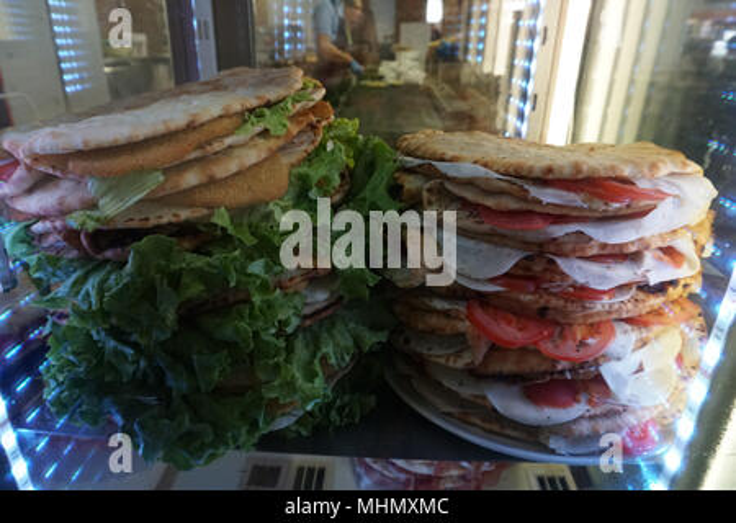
[INFO] distance from camera to the toasted flatbread at [516, 357] (millimeters): 414
[INFO] depth of the stack of sandwiches at [556, 288] (millimeters): 398
[INFO] depth reading for the pita bread at [157, 147] (millimeters): 349
[INFO] closer one (the surface at [380, 386], the round plate at [496, 438]): round plate at [496, 438]
